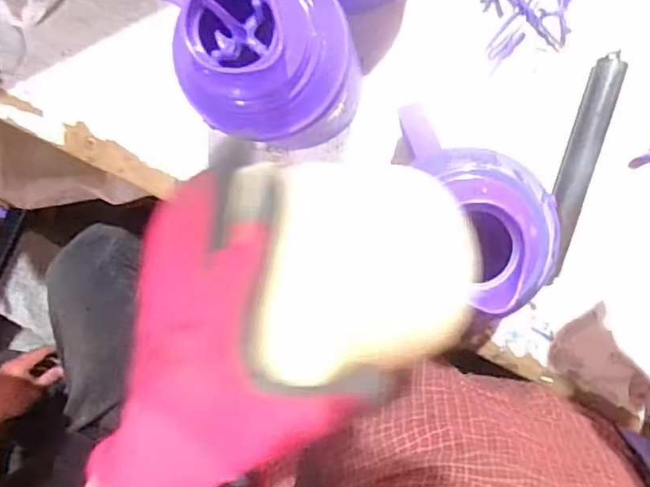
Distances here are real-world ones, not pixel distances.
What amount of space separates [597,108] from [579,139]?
3.4 centimetres

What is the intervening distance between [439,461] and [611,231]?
1.100ft

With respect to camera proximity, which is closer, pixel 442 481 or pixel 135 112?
pixel 442 481

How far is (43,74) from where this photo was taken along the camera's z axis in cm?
68.8

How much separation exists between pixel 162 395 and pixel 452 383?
1.165 ft

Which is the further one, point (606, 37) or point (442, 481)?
point (606, 37)

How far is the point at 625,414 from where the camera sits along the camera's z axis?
0.637 m

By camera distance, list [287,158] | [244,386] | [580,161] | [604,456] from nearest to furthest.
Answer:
1. [244,386]
2. [604,456]
3. [580,161]
4. [287,158]

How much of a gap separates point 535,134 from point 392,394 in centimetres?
31.3

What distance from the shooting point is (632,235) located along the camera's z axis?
0.619 metres

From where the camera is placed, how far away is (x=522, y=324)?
25.09 inches

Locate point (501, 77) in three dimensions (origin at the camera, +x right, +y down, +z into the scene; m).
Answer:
(0.190, -0.178, 0.621)

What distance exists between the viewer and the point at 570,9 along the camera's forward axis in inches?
23.55

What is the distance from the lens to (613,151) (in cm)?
61.1

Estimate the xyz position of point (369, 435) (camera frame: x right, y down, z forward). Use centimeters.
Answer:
(3.9, 16.6, 51.5)

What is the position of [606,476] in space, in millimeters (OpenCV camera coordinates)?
(227, 187, 472)

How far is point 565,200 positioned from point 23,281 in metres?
1.086

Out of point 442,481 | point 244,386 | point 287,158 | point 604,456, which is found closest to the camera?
point 244,386

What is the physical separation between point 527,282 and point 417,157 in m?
0.137

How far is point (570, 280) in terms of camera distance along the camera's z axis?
628 mm

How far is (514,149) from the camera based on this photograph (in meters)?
0.628

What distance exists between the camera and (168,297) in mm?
285

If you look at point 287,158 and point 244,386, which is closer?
point 244,386
